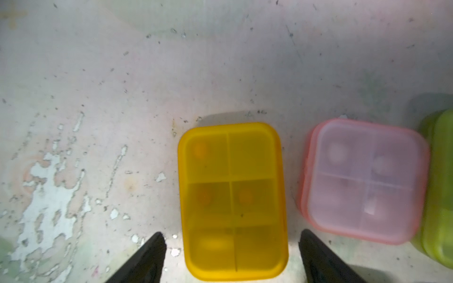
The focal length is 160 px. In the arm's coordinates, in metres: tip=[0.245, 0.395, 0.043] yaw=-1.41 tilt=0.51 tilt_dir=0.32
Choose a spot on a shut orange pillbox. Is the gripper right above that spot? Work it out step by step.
Shut orange pillbox: at (232, 201)
Going straight down, the gripper lands at: (229, 236)
Offset right in the picture ≈ 0.002 m
Offset up in the picture ≈ 0.020 m
Picture right, in the arm's axes = (cos(yaw), sin(yaw)) = (cos(-1.41), sin(-1.41)) = (0.160, -0.987)
Picture up, in the arm's axes = (-sin(yaw), cos(yaw)) = (0.987, 0.160)
Move = offset right × picture right + offset up × picture up = 0.002 × (0.160, -0.987) + 0.020 × (0.987, 0.160) = (0.020, 0.001) m
New position = tip + move = (0.245, 0.395) + (0.020, 0.001) = (0.265, 0.396) m
Length of the move = √(0.020² + 0.001²) = 0.02002 m
Lined up (within 0.02 m)? 0.02002 ≥ 0.02, so no
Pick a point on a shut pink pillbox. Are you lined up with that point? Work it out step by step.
Shut pink pillbox: at (362, 181)
Going straight down, the gripper lands at: (229, 236)
Offset right in the picture ≈ 0.085 m
Offset up in the picture ≈ 0.031 m
Picture right, in the arm's axes = (cos(yaw), sin(yaw)) = (cos(-1.41), sin(-1.41)) = (0.160, -0.987)
Picture up, in the arm's axes = (-sin(yaw), cos(yaw)) = (0.987, 0.160)
Move = offset right × picture right + offset up × picture up = 0.085 × (0.160, -0.987) + 0.031 × (0.987, 0.160) = (0.044, -0.079) m
New position = tip + move = (0.245, 0.395) + (0.044, -0.079) = (0.289, 0.316) m
Length of the move = √(0.044² + (-0.079)²) = 0.090 m
Lined up (within 0.02 m)? 0.090 ≥ 0.02, so no
